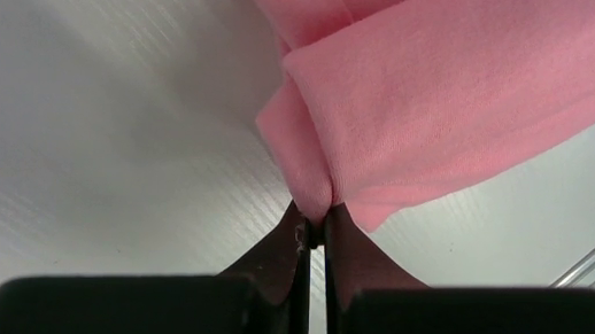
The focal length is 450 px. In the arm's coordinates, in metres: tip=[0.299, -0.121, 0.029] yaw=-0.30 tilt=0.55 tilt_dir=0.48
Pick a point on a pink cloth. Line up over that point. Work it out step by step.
Pink cloth: at (465, 13)
Going straight down, the gripper lands at: (289, 161)
Error right in the image ≈ 0.048 m
Error up in the image ≈ 0.057 m
Image right, in the arm's axes = (cos(yaw), sin(yaw)) = (cos(-0.30), sin(-0.30)) = (0.955, -0.296)
Image up, in the arm's axes = (-sin(yaw), cos(yaw)) = (0.296, 0.955)
Move = error right × image right + error up × image up = 0.048 × (0.955, -0.296) + 0.057 × (0.296, 0.955) = (0.063, 0.040) m
Goal = tip + move = (0.299, -0.121) + (0.063, 0.040) = (0.362, -0.081) m
Length of the move = √(0.063² + 0.040²) = 0.075 m
Lined up to begin with (within 0.02 m)? 0.075 ≥ 0.02, so no
